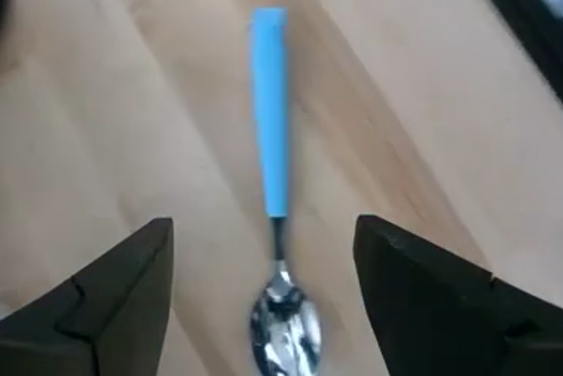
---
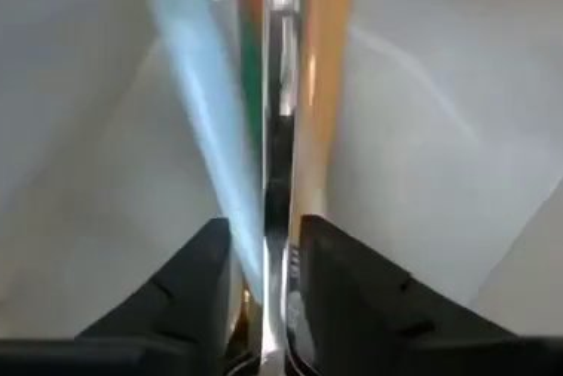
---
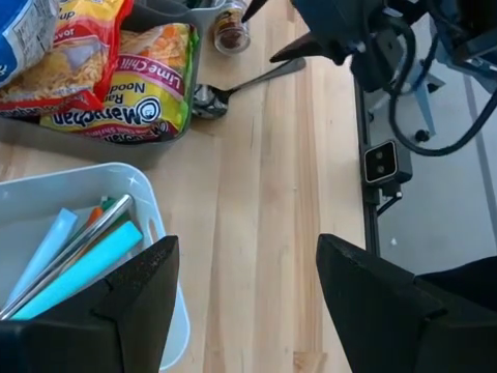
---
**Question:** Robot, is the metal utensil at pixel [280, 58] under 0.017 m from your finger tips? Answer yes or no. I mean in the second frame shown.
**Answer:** No.

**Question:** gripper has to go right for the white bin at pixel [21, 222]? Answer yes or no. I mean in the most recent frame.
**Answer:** No.

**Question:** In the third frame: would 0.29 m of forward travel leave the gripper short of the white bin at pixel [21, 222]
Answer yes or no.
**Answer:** No.

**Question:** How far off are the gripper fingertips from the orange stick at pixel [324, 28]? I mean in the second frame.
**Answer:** I'd put it at 0.061 m.

